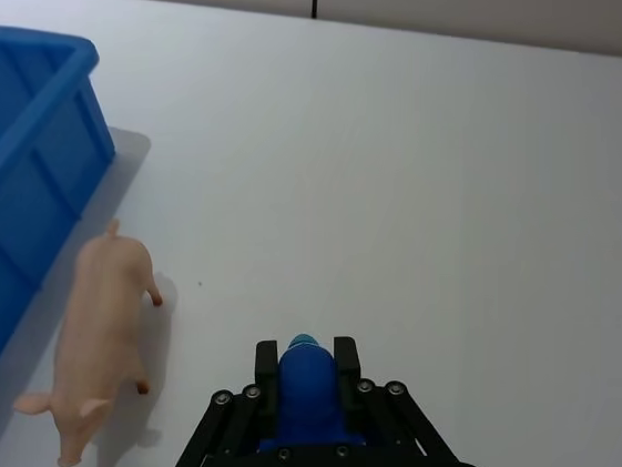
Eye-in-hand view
Q: Tell me the distance between the spot at pixel (65, 332) and the spot at pixel (265, 420). (Unit: cm) Reply in plain English.
A: About 8.4 cm apart.
Q: What distance separates the spot at pixel (556, 432) from the camera? (Unit: cm) Reply in plain English.
A: About 19.8 cm.
Q: From the camera, how far is the spot at pixel (417, 188)? (Unit: cm) Reply in plain English.
A: 28.4 cm.
Q: I want to know how far the spot at pixel (602, 122) is from the camera. (Unit: cm) Reply in plain English.
A: The spot at pixel (602, 122) sits about 32.7 cm away.
Q: Tell me how far it is between the spot at pixel (442, 109) and the spot at pixel (556, 432). (Unit: cm) Reply in plain English.
A: About 22.5 cm.
Q: What's the camera's distance to the spot at pixel (482, 381)? (Unit: cm) Reply in plain English.
A: Somewhere near 21.1 cm.
Q: Can you tell how far the spot at pixel (265, 420) is from the camera? (Unit: cm) Reply in plain English.
A: Estimated at 14.6 cm.
Q: How much extra distance from the camera does the spot at pixel (442, 109) have compared with the spot at pixel (65, 332)? (Unit: cm) Reply in plain English.
A: Approximately 16.7 cm.
